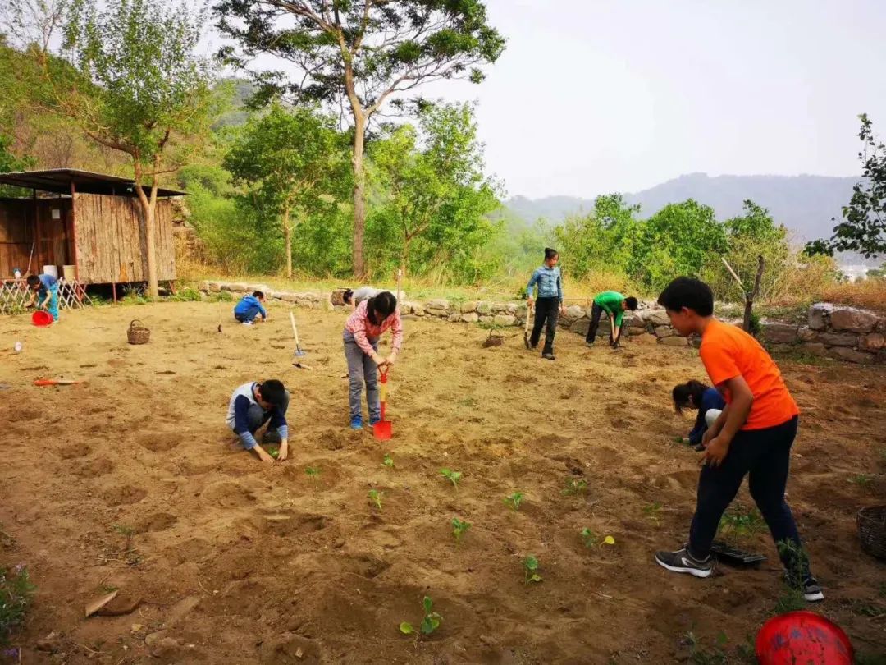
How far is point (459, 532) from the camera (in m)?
3.631
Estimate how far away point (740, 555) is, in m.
3.291
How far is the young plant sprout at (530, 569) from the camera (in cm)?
320.5
